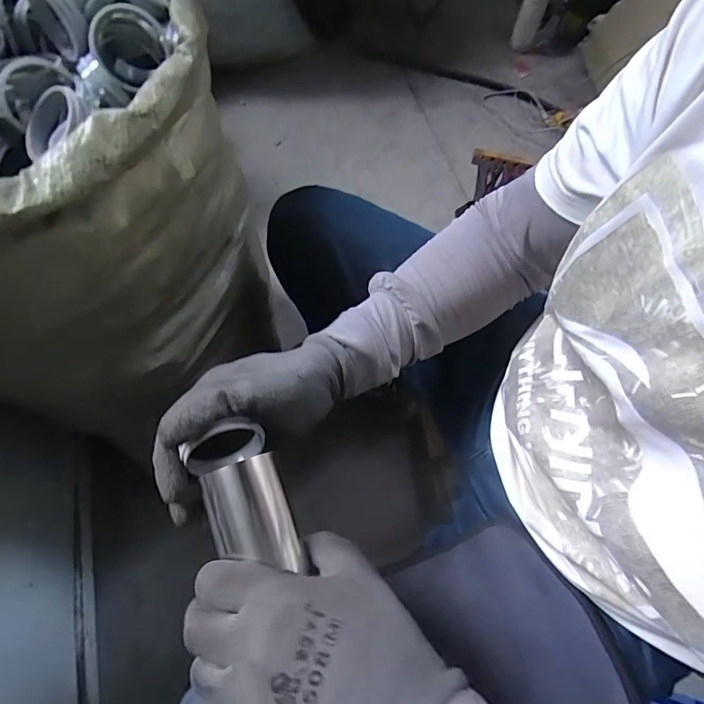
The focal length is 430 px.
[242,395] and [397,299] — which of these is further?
[397,299]

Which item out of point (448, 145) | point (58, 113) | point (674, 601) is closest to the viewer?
point (674, 601)

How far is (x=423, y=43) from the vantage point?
4.810 ft

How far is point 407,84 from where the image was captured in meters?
1.328

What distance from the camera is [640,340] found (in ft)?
0.835

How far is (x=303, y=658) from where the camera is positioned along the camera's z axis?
8.23 inches

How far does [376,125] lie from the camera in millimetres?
1304

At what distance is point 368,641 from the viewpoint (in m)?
0.216

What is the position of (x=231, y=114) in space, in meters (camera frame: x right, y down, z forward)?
(-0.307, -0.606, 1.086)

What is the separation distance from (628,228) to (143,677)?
0.931 metres

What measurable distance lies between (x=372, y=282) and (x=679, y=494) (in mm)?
274

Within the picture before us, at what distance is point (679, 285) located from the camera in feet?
0.752

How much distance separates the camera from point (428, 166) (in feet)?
4.320

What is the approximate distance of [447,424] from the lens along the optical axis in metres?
0.477

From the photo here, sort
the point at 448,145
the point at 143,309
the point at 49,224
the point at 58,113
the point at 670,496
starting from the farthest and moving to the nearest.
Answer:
the point at 448,145, the point at 143,309, the point at 58,113, the point at 49,224, the point at 670,496

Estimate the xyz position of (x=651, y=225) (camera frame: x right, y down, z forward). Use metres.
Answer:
(0.172, -0.073, 0.244)

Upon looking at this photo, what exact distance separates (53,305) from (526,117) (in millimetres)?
1326

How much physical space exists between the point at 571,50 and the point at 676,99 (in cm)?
149.6

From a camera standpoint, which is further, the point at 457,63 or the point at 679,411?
the point at 457,63

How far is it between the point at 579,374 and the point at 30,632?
2.328 ft

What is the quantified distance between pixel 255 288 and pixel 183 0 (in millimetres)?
285

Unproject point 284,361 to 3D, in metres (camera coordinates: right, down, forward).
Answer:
(-0.051, 0.007, 0.318)

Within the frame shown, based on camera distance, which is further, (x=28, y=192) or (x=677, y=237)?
(x=28, y=192)
